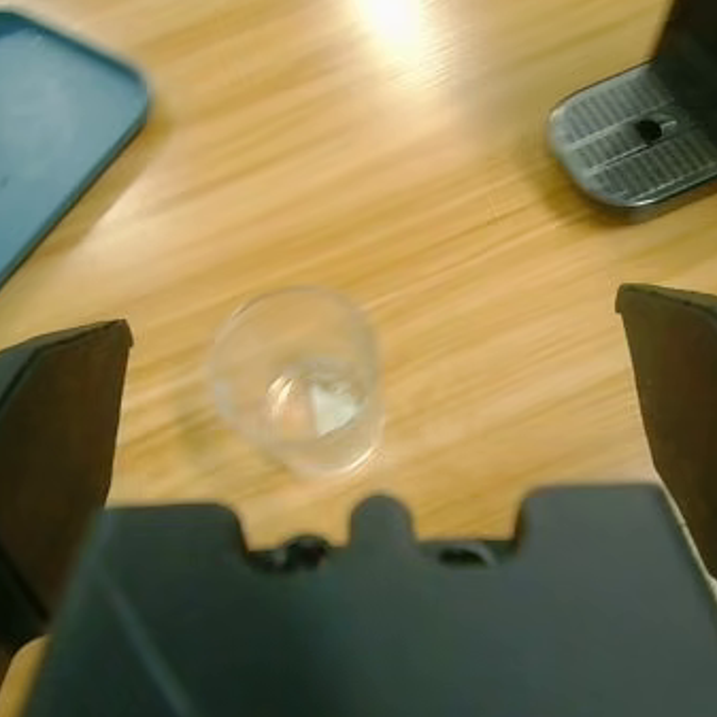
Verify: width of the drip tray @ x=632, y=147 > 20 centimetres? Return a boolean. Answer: False
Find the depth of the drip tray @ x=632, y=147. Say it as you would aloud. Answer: Thirty-five centimetres
